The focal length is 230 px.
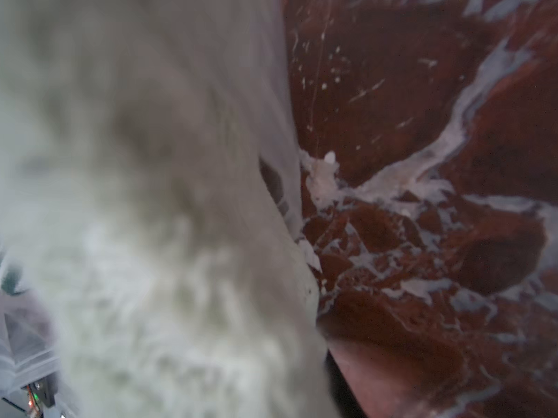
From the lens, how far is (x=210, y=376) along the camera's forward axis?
0.053 metres

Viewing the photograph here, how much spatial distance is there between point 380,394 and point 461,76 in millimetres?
125

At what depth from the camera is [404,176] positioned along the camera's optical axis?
0.093m

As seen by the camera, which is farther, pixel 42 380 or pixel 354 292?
pixel 42 380

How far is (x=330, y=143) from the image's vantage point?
0.104 meters

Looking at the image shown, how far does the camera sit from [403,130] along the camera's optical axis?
0.298ft

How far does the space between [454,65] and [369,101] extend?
0.028m

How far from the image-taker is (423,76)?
86mm

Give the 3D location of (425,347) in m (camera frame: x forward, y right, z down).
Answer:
(0.096, 0.060, 0.053)

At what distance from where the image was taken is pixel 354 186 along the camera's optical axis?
0.334 ft

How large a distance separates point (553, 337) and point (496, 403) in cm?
3.1

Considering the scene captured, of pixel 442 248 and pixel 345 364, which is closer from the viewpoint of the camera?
pixel 442 248

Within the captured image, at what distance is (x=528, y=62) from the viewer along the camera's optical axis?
73 mm

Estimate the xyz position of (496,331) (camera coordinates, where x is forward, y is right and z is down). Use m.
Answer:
(0.085, 0.078, 0.041)

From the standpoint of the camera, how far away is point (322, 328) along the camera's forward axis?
0.117 m

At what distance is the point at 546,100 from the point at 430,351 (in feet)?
0.297

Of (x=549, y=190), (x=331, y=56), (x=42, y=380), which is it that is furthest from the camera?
(x=42, y=380)

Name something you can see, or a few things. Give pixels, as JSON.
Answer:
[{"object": "blurred cloth", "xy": [147, 253]}]
